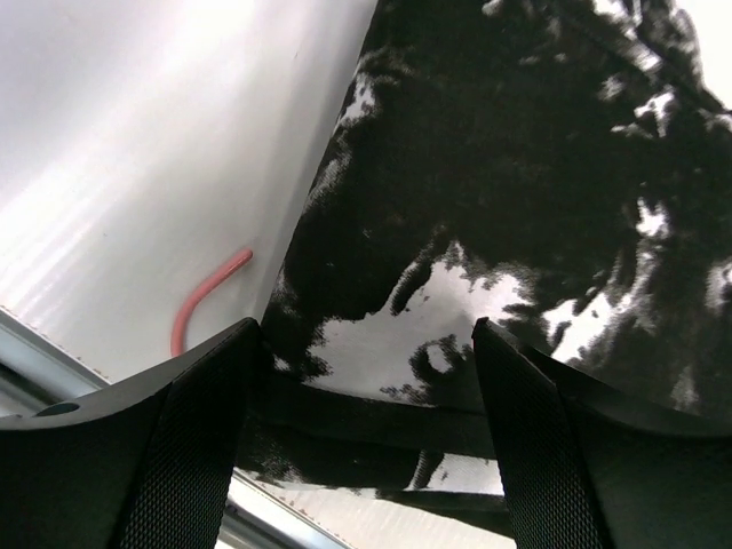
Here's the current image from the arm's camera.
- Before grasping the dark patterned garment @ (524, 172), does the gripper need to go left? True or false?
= False.
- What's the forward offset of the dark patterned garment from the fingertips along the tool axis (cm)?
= 4.1
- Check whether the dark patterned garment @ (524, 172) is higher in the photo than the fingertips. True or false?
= True.
